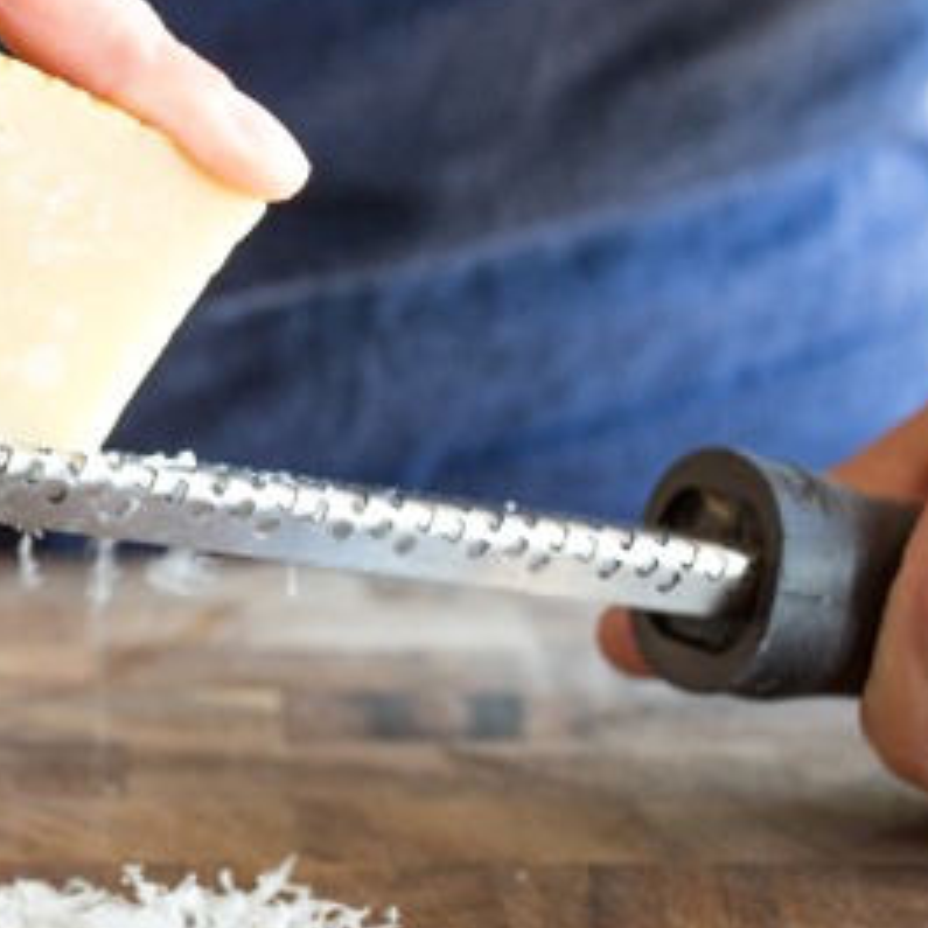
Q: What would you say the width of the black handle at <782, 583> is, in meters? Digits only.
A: 0.029
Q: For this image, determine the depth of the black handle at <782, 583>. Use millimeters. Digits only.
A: 496
